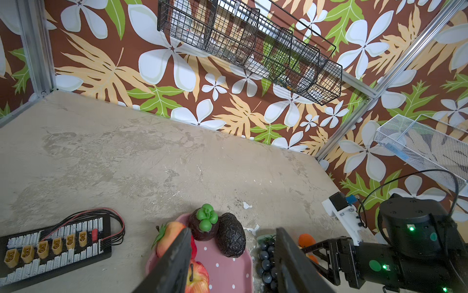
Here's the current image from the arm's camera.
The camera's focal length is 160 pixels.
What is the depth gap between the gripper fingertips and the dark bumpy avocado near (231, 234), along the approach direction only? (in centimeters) 14.9 centimeters
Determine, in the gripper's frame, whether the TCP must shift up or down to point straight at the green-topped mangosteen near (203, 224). Down
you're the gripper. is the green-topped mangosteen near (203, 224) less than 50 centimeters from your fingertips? Yes
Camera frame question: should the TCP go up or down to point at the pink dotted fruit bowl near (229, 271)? Down
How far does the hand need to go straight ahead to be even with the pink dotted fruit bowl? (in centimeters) 12.0 centimeters
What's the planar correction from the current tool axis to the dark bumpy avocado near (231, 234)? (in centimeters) 0.2 centimeters to the left, 20.1 centimeters down
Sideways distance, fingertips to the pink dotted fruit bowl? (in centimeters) 0.6 centimeters to the left
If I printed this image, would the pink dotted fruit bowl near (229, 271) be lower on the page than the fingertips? Yes
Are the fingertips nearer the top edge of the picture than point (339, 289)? Yes
